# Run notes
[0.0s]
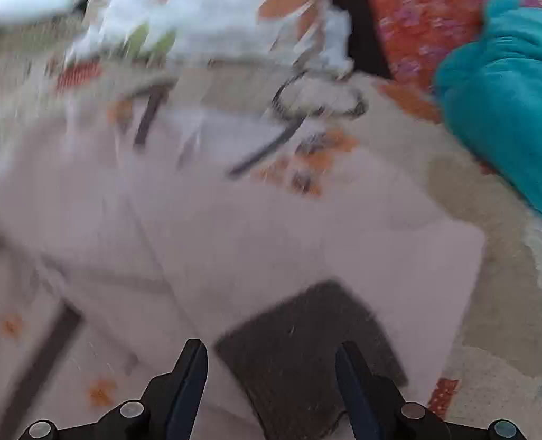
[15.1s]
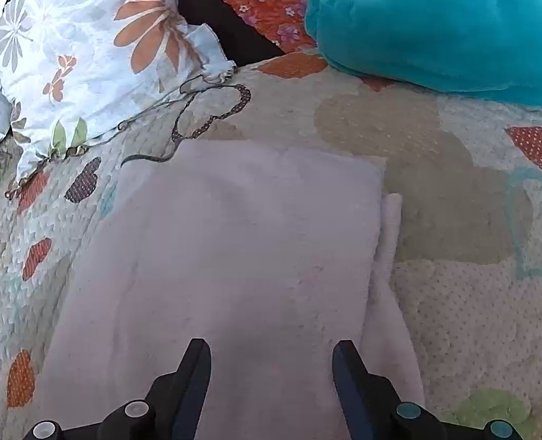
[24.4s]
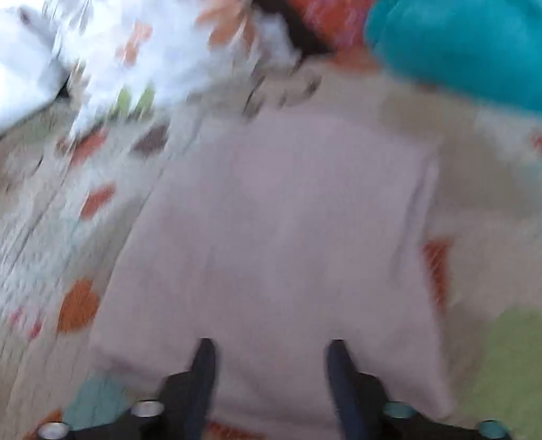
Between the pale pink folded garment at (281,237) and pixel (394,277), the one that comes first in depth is pixel (394,277).
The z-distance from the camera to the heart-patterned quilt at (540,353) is 134 mm.
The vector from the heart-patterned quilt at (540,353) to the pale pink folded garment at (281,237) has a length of 185 mm.
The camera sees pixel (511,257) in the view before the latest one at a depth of 159 mm.
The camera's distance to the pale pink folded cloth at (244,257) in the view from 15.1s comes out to 166 mm.
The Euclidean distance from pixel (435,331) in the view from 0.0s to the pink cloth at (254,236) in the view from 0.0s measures 125 mm.
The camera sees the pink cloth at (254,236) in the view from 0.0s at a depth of 201 mm.
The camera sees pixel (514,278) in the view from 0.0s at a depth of 205 mm.
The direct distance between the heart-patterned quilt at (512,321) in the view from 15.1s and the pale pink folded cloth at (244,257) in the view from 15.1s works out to 154 mm.
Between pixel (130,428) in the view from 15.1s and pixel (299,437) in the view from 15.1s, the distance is 70 mm.
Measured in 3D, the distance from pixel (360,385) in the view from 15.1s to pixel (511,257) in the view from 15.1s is 146 mm.
